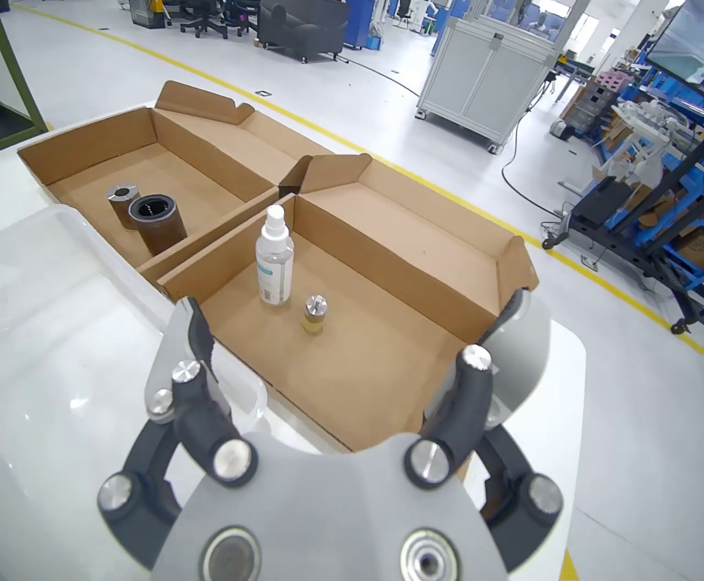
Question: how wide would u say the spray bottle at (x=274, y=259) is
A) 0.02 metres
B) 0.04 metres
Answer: B) 0.04 metres

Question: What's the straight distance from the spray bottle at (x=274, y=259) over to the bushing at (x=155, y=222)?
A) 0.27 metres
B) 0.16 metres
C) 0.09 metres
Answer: B) 0.16 metres

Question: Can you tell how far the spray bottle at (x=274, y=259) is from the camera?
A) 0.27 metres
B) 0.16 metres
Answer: A) 0.27 metres

